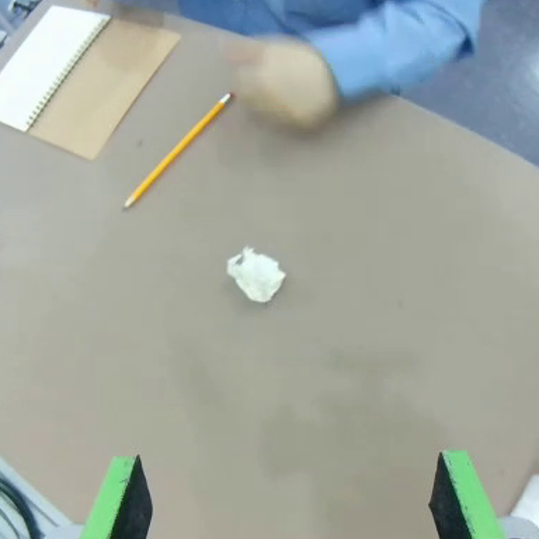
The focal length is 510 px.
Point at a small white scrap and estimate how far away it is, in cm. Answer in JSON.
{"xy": [257, 274], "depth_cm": 50.1}
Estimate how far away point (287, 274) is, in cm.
51.6
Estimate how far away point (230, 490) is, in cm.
48.6
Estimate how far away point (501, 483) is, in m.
0.46
